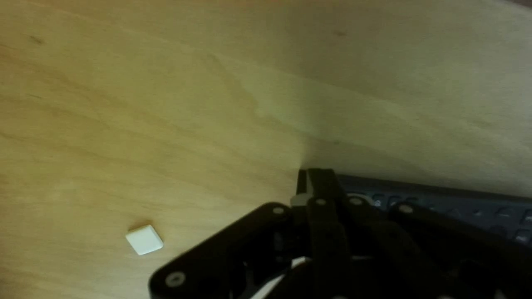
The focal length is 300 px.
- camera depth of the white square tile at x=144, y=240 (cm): 21.1
